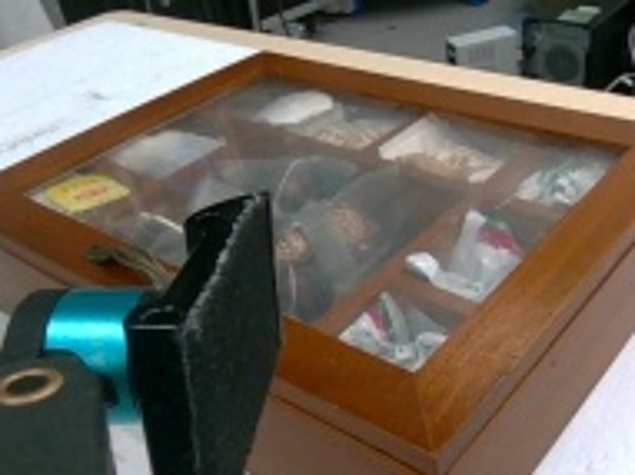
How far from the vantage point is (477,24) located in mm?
2603

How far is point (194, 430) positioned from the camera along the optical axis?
79 millimetres

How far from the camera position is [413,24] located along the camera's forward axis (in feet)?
8.845

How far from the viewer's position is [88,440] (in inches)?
2.60

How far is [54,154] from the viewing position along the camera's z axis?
356 millimetres

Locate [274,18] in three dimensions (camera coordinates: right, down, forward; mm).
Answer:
(-137, -746, 2558)

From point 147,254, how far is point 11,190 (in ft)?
0.335

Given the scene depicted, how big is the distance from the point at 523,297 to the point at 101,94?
1.495ft

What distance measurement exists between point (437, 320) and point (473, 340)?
28mm

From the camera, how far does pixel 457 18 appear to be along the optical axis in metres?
2.701

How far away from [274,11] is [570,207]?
7.947ft

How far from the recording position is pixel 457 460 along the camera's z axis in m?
0.179

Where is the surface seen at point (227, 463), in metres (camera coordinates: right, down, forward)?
(-0.011, 0.027, 0.088)

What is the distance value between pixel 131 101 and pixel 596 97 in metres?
0.343

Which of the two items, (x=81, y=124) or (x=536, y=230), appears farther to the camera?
(x=81, y=124)

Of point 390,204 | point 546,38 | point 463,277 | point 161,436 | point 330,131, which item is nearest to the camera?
point 161,436

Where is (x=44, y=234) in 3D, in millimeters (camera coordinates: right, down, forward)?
(-103, -1, 293)

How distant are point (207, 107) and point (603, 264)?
23.3 cm

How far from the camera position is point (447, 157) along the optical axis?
0.315 m

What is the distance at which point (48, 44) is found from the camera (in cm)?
72.2

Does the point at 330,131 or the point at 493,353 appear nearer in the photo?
the point at 493,353

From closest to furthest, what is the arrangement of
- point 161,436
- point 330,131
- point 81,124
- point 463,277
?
point 161,436
point 463,277
point 330,131
point 81,124

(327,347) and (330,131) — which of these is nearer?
(327,347)
